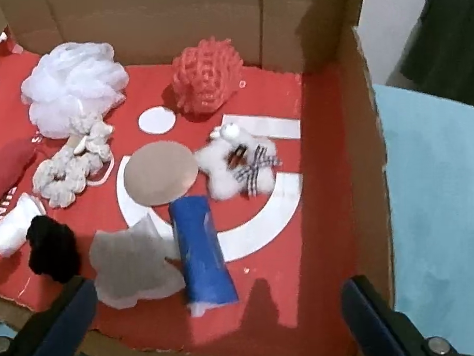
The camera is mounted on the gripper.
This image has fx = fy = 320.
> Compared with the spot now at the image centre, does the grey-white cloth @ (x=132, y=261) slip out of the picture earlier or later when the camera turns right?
earlier
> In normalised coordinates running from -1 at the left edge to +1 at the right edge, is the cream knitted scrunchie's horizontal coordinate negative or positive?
negative
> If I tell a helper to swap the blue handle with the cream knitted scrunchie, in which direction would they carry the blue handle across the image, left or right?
left
